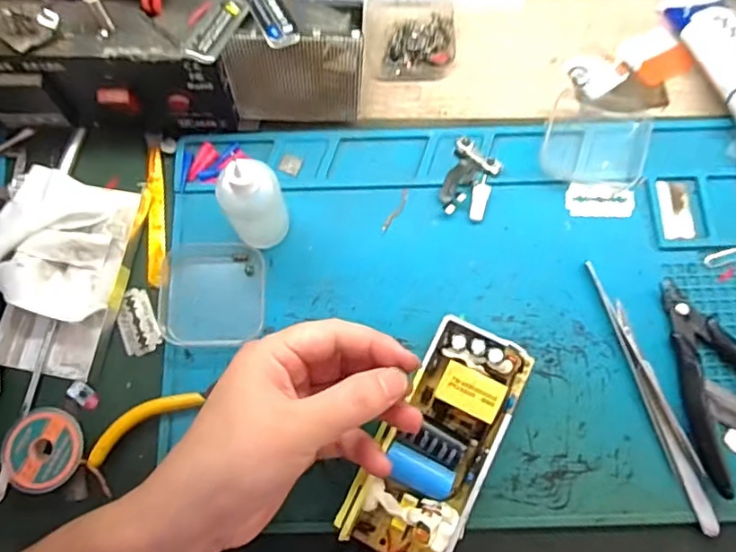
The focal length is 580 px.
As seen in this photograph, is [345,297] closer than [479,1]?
Yes

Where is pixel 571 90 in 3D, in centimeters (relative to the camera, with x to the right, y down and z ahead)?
(14.1, -12.9, 40.6)

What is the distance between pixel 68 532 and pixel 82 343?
129 millimetres

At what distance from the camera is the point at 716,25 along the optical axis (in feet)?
1.327

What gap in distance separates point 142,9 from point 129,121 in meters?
0.087

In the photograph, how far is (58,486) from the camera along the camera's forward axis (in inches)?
12.57

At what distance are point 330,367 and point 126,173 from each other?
0.667ft

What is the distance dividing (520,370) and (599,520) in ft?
0.306

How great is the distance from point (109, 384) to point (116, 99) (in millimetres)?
171

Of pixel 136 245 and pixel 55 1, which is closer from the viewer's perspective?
pixel 55 1

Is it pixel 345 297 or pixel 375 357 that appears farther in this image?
pixel 345 297

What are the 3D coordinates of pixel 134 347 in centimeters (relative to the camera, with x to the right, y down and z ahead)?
(-14.4, 4.4, 35.1)

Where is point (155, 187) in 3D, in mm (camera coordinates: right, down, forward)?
(-140, -58, 376)

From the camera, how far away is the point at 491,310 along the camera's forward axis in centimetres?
36.1

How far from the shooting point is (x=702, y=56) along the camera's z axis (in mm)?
402

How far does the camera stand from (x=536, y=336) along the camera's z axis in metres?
0.358

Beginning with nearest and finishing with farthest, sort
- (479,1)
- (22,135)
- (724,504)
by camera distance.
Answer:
(724,504) → (22,135) → (479,1)

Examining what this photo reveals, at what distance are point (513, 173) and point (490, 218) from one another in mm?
34

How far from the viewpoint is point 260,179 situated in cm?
30.8

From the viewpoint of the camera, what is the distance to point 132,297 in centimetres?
36.1

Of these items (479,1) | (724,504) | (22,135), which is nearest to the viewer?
(724,504)

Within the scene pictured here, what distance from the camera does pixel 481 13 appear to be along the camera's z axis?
423 millimetres

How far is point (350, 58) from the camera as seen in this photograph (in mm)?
343
